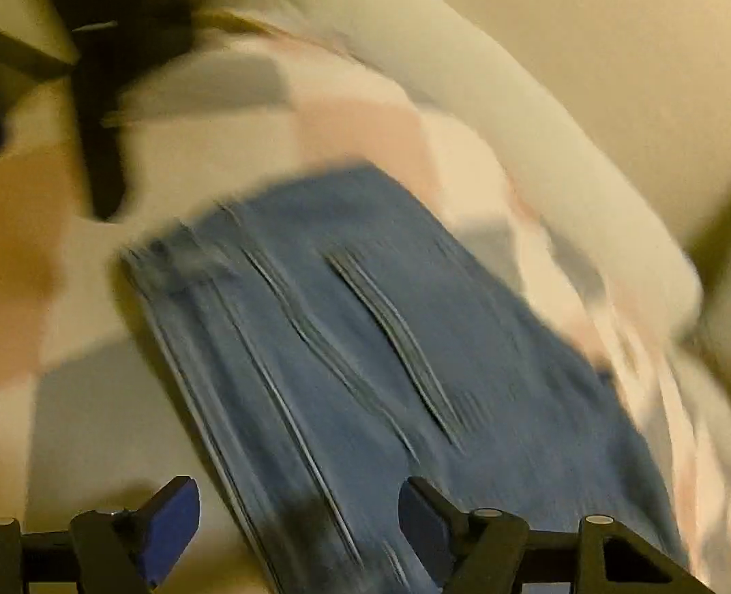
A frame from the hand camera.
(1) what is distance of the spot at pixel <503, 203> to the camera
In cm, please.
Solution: 49.1 cm
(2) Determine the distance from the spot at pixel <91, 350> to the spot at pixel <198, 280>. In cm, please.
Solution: 5.6 cm
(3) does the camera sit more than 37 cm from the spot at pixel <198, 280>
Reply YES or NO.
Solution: NO
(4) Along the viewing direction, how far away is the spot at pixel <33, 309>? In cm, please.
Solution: 18.7 cm
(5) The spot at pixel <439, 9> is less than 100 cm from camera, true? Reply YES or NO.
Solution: YES
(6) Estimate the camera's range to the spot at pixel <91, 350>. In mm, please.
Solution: 191 mm
